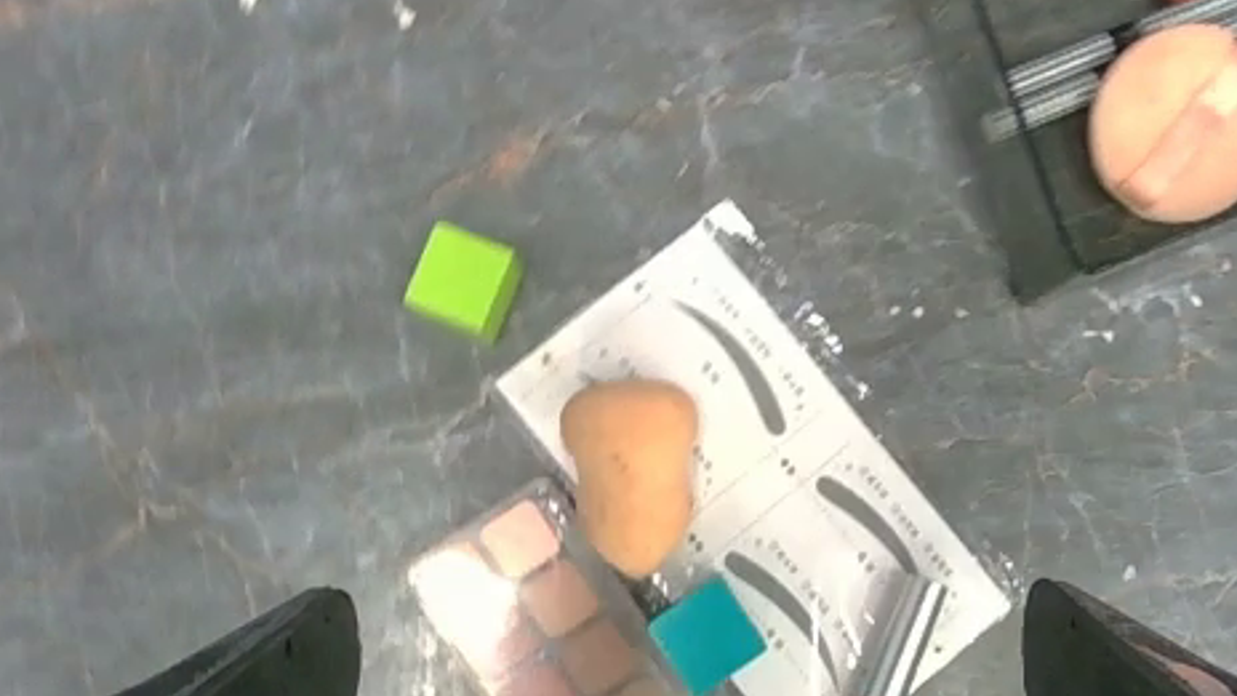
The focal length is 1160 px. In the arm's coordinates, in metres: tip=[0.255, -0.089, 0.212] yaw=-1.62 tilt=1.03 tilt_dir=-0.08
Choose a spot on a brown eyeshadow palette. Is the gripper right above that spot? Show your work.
Brown eyeshadow palette: at (529, 606)
Going straight down, the gripper lands at: (660, 625)
Error right in the image ≈ -0.038 m
Error up in the image ≈ 0.006 m
Image right, in the arm's axes = (cos(yaw), sin(yaw)) = (cos(-1.62), sin(-1.62)) = (-0.049, -0.999)
Image up, in the arm's axes = (-sin(yaw), cos(yaw)) = (0.999, -0.049)
Move = error right × image right + error up × image up = -0.038 × (-0.049, -0.999) + 0.006 × (0.999, -0.049) = (0.008, 0.038) m
Target = tip + move = (0.255, -0.089) + (0.008, 0.038) = (0.263, -0.051) m
Length of the move = √(0.008² + 0.038²) = 0.039 m
Lined up (within 0.02 m)? 0.039 ≥ 0.02, so no
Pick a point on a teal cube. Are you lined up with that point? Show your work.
Teal cube: at (710, 638)
Going straight down, the gripper lands at: (660, 625)
Error right in the image ≈ 0.013 m
Error up in the image ≈ -0.003 m
Image right, in the arm's axes = (cos(yaw), sin(yaw)) = (cos(-1.62), sin(-1.62)) = (-0.049, -0.999)
Image up, in the arm's axes = (-sin(yaw), cos(yaw)) = (0.999, -0.049)
Move = error right × image right + error up × image up = 0.013 × (-0.049, -0.999) + (-0.003) × (0.999, -0.049) = (-0.004, -0.013) m
Target = tip + move = (0.255, -0.089) + (-0.004, -0.013) = (0.251, -0.102) m
Length of the move = √((-0.004)² + (-0.013)²) = 0.014 m
Lined up (within 0.02 m)? 0.014 < 0.02, so yes
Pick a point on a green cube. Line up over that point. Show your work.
Green cube: at (467, 278)
Going straight down, the gripper lands at: (660, 625)
Error right in the image ≈ -0.055 m
Error up in the image ≈ 0.097 m
Image right, in the arm's axes = (cos(yaw), sin(yaw)) = (cos(-1.62), sin(-1.62)) = (-0.049, -0.999)
Image up, in the arm's axes = (-sin(yaw), cos(yaw)) = (0.999, -0.049)
Move = error right × image right + error up × image up = -0.055 × (-0.049, -0.999) + 0.097 × (0.999, -0.049) = (0.100, 0.050) m
Target = tip + move = (0.255, -0.089) + (0.100, 0.050) = (0.355, -0.039) m
Length of the move = √(0.100² + 0.050²) = 0.112 m
Lined up before moving (within 0.02 m)? 0.112 ≥ 0.02, so no
